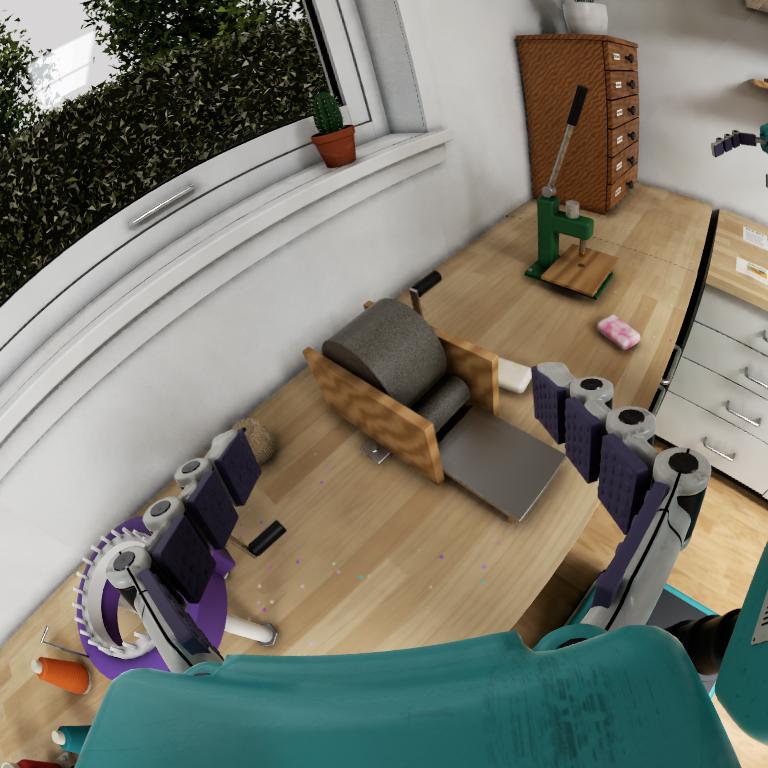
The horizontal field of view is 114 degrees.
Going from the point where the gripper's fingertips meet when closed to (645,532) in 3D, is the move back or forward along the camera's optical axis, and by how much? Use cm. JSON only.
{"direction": "back", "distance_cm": 9.1}

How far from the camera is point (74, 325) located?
1.667ft

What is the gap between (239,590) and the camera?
51.8 centimetres

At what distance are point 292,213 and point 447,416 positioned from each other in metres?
0.460

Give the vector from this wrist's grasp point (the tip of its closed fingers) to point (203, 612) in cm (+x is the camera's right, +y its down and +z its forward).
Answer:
(-19.7, 23.2, 18.5)

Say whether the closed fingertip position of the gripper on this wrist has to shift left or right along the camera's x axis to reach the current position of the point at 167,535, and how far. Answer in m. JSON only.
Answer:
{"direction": "left", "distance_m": 0.063}

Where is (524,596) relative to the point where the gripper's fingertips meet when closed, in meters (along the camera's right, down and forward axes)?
(0.184, 0.265, 0.281)

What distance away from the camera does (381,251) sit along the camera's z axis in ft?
2.847

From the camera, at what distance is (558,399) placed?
0.118 metres

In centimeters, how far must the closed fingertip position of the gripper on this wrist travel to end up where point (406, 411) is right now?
35.2

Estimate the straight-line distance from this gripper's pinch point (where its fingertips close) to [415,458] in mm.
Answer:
431

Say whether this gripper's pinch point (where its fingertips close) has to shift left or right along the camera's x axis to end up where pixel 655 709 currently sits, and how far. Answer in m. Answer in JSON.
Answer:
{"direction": "right", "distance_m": 0.025}

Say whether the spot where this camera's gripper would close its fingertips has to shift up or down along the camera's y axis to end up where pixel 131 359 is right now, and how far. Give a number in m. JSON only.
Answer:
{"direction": "up", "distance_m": 0.058}

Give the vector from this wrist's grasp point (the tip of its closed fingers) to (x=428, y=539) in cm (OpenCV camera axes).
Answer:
(6.3, 20.9, 37.3)

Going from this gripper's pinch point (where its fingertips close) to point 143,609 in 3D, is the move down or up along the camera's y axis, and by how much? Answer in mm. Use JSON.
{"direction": "down", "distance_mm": 41}

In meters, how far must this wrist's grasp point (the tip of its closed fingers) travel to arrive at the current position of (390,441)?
0.459

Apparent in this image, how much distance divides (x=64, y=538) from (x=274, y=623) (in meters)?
0.507

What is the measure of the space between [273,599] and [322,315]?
0.579 meters

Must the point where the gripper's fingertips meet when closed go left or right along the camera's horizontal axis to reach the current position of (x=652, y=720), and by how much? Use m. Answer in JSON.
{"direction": "right", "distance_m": 0.025}

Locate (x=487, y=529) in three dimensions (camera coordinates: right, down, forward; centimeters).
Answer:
(14.8, 20.8, 51.0)
